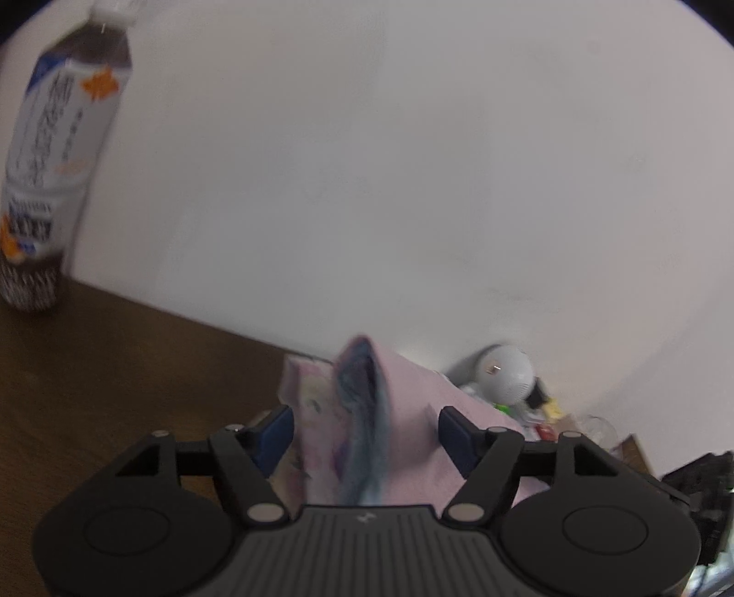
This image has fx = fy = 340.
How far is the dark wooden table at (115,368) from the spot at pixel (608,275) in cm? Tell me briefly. Straight line: 60.8 centimeters.
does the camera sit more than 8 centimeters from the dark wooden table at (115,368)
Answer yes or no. Yes.
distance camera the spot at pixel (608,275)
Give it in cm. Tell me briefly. Depth: 42.6 centimeters.
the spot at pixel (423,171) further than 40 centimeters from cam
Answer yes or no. No.
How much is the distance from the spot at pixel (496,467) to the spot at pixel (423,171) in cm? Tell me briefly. 23.4 centimeters
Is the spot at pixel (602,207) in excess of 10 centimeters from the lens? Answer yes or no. Yes.
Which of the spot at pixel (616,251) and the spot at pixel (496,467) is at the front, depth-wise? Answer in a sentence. The spot at pixel (496,467) is nearer the lens.
